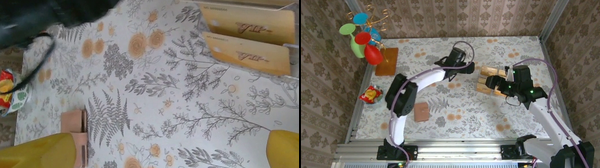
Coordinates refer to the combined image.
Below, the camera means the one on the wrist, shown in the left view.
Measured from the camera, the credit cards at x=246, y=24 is 20 cm away.
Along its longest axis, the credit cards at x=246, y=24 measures 8 cm.
